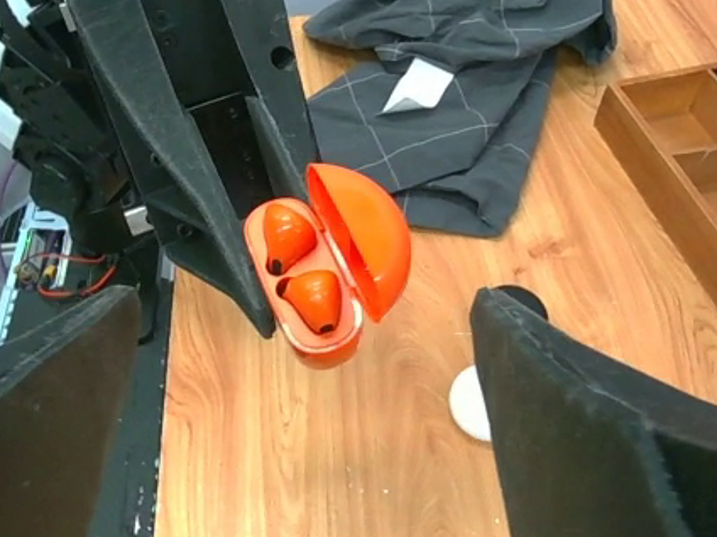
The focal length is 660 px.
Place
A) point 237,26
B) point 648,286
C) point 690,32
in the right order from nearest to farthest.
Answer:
1. point 237,26
2. point 648,286
3. point 690,32

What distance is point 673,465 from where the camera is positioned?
68mm

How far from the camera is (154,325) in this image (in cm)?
46.9

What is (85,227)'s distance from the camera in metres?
0.449

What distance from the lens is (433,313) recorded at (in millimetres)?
476

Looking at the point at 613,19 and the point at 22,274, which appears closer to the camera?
the point at 22,274

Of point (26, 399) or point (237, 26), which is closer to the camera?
point (26, 399)

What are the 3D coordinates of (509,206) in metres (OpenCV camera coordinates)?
(0.117, -0.048, 0.513)

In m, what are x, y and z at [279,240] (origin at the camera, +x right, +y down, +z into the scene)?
(-0.021, -0.008, 0.173)

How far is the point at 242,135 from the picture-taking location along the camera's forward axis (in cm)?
24.1

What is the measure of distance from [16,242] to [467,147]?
14.54 inches

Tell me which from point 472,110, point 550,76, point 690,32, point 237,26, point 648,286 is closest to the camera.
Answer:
point 237,26

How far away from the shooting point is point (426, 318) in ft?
1.556

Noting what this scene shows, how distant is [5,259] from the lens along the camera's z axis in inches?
19.82

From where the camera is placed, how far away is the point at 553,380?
0.332 ft

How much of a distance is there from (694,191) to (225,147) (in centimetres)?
37.2

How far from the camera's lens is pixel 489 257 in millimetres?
503

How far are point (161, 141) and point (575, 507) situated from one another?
15.6 centimetres

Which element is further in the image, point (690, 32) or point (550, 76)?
point (690, 32)

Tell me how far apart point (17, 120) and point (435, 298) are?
0.301 m

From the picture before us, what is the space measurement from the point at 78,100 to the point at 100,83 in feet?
0.455

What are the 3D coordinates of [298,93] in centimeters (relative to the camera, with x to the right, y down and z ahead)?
(-2.0, -5.7, 21.1)

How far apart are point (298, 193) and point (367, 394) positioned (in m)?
0.265
